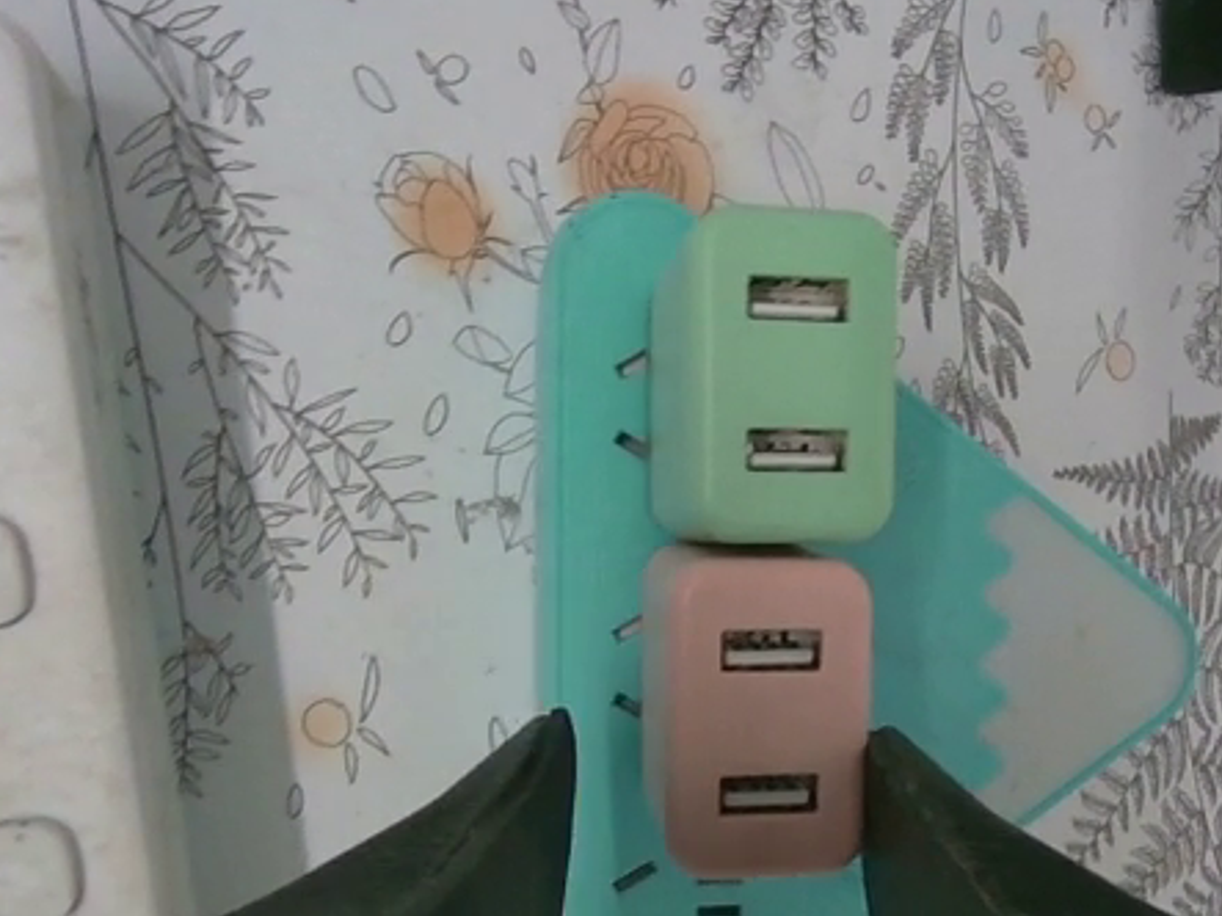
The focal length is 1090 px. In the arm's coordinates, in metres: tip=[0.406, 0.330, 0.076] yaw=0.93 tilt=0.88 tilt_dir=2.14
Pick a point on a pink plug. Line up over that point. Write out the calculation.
Pink plug: pixel (762, 715)
Going straight down, the gripper lands at: (712, 747)
Offset right in the picture ≈ 0.000 m
Offset up in the picture ≈ 0.007 m
Picture right, in the arm's axes = (cos(yaw), sin(yaw)) = (cos(0.93), sin(0.93)) = (0.598, 0.802)
Picture up, in the arm's axes = (-sin(yaw), cos(yaw)) = (-0.802, 0.598)
Move = offset right * picture right + offset up * picture up = 0.000 * (0.598, 0.802) + 0.007 * (-0.802, 0.598) = (-0.006, 0.004) m
New position = tip + move = (0.406, 0.330) + (-0.006, 0.004) = (0.400, 0.334) m
Length of the move = sqrt((-0.006)^2 + 0.004^2) = 0.007 m
Lined up already (within 0.02 m)? 0.007 < 0.02, so yes
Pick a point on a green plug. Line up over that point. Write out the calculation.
Green plug: pixel (770, 382)
Going straight down, the gripper lands at: (712, 747)
Offset right in the picture ≈ 0.000 m
Offset up in the picture ≈ 0.047 m
Picture right, in the arm's axes = (cos(yaw), sin(yaw)) = (cos(0.93), sin(0.93)) = (0.598, 0.802)
Picture up, in the arm's axes = (-sin(yaw), cos(yaw)) = (-0.802, 0.598)
Move = offset right * picture right + offset up * picture up = 0.000 * (0.598, 0.802) + 0.047 * (-0.802, 0.598) = (-0.038, 0.028) m
New position = tip + move = (0.406, 0.330) + (-0.038, 0.028) = (0.368, 0.358) m
Length of the move = sqrt((-0.038)^2 + 0.028^2) = 0.047 m
Lined up already (within 0.02 m)? 0.047 >= 0.02, so no
